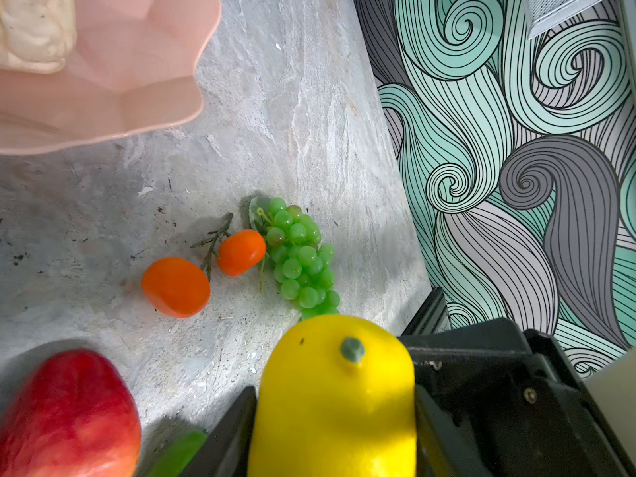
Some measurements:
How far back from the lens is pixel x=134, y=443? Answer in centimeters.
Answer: Approximately 14.4 centimeters.
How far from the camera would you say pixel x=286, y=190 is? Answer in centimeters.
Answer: The camera is 32.8 centimeters from pixel x=286, y=190.
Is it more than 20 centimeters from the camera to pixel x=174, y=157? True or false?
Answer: True
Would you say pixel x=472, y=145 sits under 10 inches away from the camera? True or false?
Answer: False
